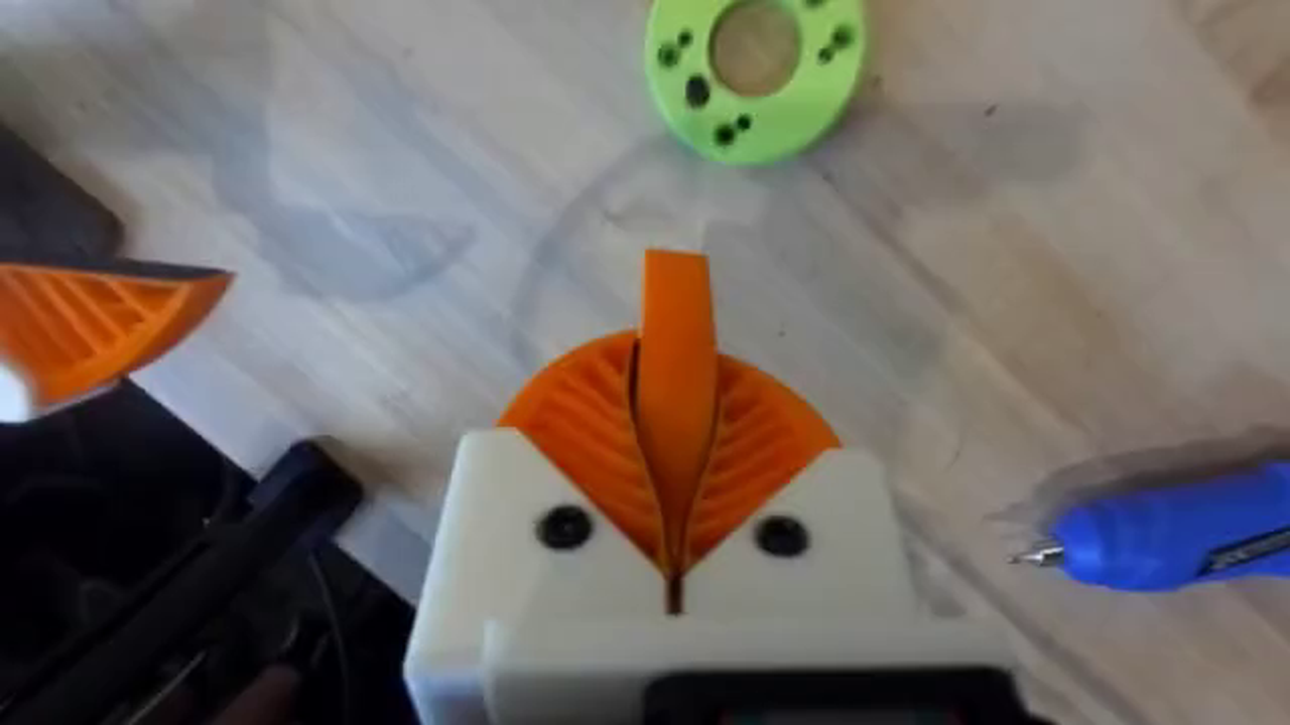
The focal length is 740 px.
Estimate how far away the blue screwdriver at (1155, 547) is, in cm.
32.2
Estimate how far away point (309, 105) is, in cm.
34.1
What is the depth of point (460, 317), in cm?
36.5
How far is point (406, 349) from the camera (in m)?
0.373
